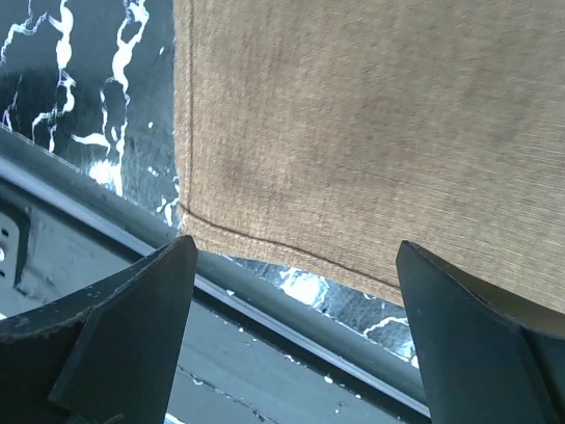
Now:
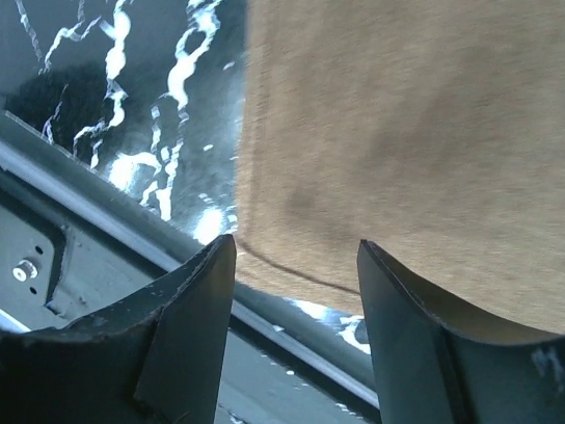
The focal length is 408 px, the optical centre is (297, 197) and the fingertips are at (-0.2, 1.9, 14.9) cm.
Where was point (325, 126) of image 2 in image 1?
[246, 97]
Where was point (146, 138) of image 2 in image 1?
[96, 120]
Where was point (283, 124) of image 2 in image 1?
[211, 97]
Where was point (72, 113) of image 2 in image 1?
[28, 102]
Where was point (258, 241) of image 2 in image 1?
[198, 204]
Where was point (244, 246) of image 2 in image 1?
[187, 210]
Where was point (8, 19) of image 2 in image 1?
out of view
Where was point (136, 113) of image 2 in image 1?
[85, 98]
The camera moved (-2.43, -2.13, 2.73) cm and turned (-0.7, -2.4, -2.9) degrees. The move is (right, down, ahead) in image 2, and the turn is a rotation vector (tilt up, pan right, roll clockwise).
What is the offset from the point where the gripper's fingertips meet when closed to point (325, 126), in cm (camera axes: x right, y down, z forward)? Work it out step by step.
Match in image 1: (246, 97)
Lens distortion: small
With the camera's turn undone = (246, 97) rotated by (0.7, 2.4, 2.9) degrees = (268, 90)
Shift in x = 268 − 325 = -57 px
Pixels from centre = 268 − 297 = -29 px
Depth = (focal length × move right − pixels from centre × move ahead) ÷ shift = (408 × (-2.43) − (-29) × 2.73) ÷ (-57) = (-991.44 − (-79.17)) ÷ (-57) = -912.27 ÷ (-57) = 16.0 cm
Right of the camera = (x − centre x) × depth ÷ focal length = (325 − 297) × 16.0 ÷ 408 = 1.1 cm
Down from the camera = (y − centre y) × depth ÷ focal length = (126 − 197) × 16.0 ÷ 408 = -2.8 cm
Offset = (right, down, depth) − fingertips = (1.1, -2.8, 16.0) − (-0.2, 1.9, 14.9) = (1.3, -4.7, 1.1) cm
Between the fingers? no
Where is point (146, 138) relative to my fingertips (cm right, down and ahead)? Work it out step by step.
Match in image 1: (96, 120)
Lens distortion: small
With the camera's turn undone = (96, 120) rotated by (0.7, 2.4, 2.9) degrees = (121, 107)
Shift in y = 107 − 138 = -31 px
Pixels from centre = 107 − 197 = -90 px
Depth = (focal length × move down − pixels from centre × move ahead) ÷ shift = (408 × (-2.13) − (-90) × 2.73) ÷ (-31) = (-869.04 − (-245.7)) ÷ (-31) = -623.34 ÷ (-31) = 20.1 cm
Right of the camera = (x − centre x) × depth ÷ focal length = (146 − 297) × 20.1 ÷ 408 = -7.4 cm
Down from the camera = (y − centre y) × depth ÷ focal length = (138 − 197) × 20.1 ÷ 408 = -2.9 cm
Offset = (right, down, depth) − fingertips = (-7.4, -2.9, 20.1) − (-0.2, 1.9, 14.9) = (-7.2, -4.8, 5.2) cm
Between the fingers? no
